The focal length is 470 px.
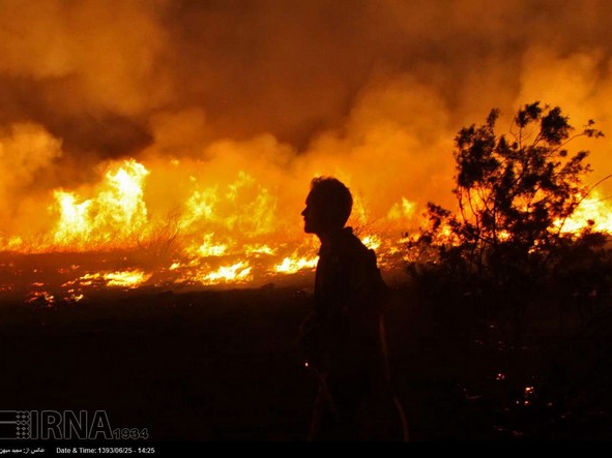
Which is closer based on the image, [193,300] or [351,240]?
[351,240]

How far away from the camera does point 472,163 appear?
38.2 feet

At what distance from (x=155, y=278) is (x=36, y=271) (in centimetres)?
1534

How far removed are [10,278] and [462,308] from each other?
50952mm

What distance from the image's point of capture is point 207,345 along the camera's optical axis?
1631 cm

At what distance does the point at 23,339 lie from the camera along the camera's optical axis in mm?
18224

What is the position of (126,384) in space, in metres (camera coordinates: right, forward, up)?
(-4.51, 11.83, -3.91)

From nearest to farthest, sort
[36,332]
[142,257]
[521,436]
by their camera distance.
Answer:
[521,436]
[36,332]
[142,257]

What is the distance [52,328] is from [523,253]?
21144mm

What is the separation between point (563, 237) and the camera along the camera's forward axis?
35.8ft

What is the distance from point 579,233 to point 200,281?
35173mm

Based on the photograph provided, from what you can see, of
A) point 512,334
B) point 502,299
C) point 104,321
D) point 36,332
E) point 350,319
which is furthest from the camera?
point 104,321

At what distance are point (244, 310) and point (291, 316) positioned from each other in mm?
3958

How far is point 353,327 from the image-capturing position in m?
2.88

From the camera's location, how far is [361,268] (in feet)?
9.72

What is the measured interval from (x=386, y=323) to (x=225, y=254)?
3356 cm

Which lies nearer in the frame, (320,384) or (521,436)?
(320,384)

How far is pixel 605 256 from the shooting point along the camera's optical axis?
10745 mm

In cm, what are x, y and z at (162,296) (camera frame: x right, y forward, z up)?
(-954, 3114, -446)

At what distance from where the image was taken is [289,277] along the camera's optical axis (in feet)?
127

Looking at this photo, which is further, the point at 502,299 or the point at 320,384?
the point at 502,299

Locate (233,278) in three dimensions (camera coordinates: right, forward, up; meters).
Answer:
(-6.40, 41.42, -4.39)

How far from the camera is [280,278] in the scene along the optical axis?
39.0 m
